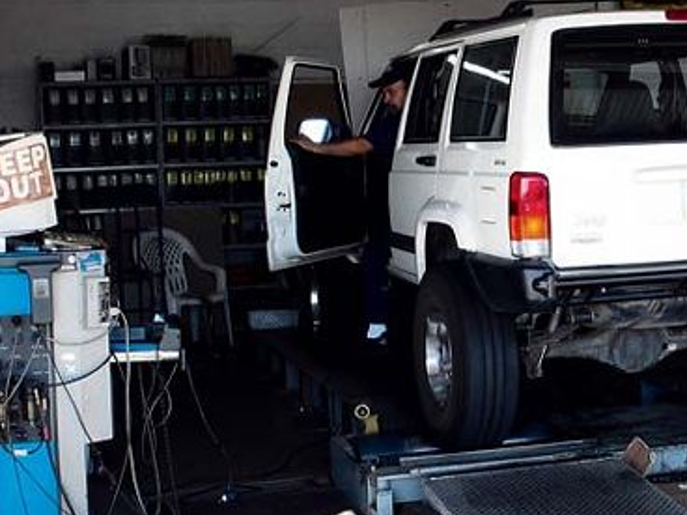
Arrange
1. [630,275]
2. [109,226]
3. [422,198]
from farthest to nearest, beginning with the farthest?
[109,226], [422,198], [630,275]

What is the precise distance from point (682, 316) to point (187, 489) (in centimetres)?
268

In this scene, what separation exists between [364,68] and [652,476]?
3925 millimetres

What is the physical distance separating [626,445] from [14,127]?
7.94 metres

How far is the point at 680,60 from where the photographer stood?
539cm

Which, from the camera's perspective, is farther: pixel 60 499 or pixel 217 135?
pixel 217 135

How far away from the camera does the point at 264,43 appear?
1244 cm

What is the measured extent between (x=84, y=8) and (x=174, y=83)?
4.01 ft

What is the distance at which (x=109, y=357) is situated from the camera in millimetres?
5253

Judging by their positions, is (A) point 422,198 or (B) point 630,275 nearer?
(B) point 630,275

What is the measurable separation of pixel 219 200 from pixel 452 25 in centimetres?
484

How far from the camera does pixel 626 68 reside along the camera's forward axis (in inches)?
210

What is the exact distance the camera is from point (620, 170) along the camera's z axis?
5048 millimetres

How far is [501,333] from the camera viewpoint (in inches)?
215

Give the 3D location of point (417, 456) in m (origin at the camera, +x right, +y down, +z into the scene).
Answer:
(0.33, 0.90, 5.55)

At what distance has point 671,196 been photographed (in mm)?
5092

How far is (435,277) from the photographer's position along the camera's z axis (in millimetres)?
5773

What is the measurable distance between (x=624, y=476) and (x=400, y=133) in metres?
2.43

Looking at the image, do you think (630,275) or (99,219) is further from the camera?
(99,219)

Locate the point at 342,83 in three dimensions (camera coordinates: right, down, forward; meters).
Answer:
(-0.01, -1.18, 8.36)

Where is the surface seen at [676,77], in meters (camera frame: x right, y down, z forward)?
(1.47, -0.80, 5.37)

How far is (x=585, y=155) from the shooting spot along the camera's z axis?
198 inches

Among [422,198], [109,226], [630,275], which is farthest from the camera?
[109,226]
